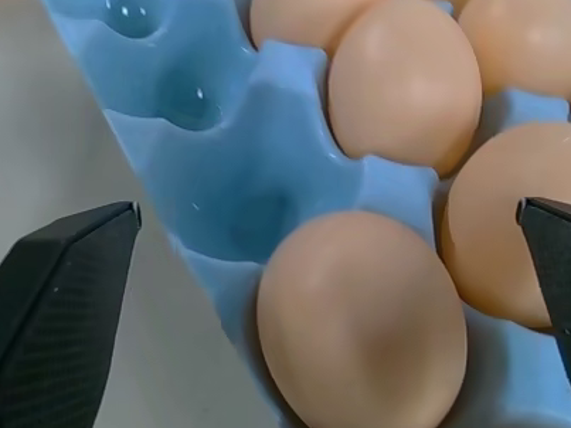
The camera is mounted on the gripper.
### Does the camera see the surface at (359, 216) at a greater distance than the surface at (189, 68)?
no

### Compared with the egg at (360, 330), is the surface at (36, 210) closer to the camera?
no

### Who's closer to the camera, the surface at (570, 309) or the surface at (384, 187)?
the surface at (570, 309)

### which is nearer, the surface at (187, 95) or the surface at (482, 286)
the surface at (482, 286)

